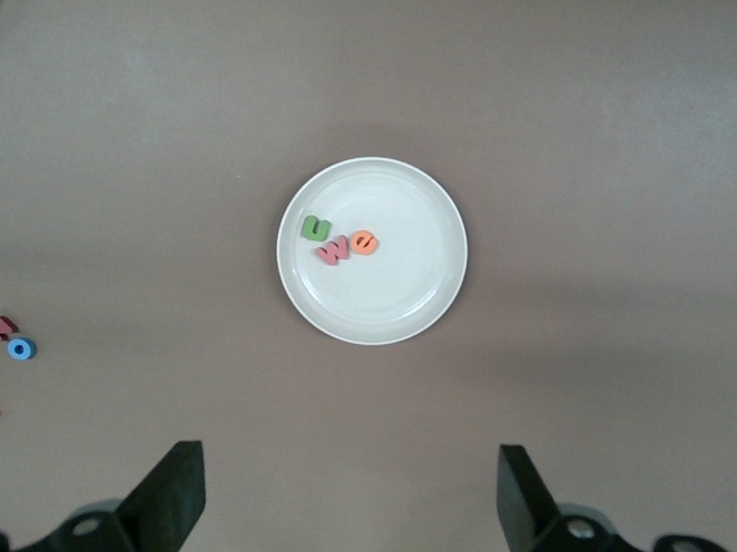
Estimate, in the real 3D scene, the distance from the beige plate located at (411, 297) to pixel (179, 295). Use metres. ~0.258 meters
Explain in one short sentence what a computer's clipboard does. It temporarily holds copied or cut data so it can be pasted elsewhere.
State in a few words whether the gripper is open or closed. It is open.
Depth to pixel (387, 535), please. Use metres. ~0.621 meters
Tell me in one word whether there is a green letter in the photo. Yes
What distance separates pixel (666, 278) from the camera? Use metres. ~0.544 meters
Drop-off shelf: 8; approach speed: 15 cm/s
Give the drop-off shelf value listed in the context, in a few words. Shelf 8
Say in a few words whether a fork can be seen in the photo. No, there's no fork.
